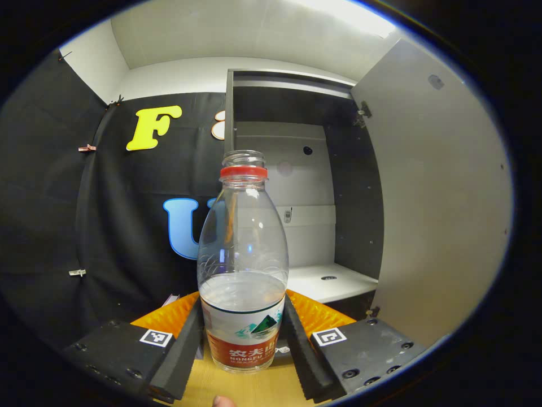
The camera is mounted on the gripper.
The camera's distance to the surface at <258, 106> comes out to 20 inches.
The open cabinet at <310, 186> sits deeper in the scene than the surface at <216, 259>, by 22 inches.
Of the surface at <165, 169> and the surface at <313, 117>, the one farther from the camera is the surface at <165, 169>.
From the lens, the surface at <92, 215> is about 21 inches away.
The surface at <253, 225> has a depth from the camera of 4 inches.
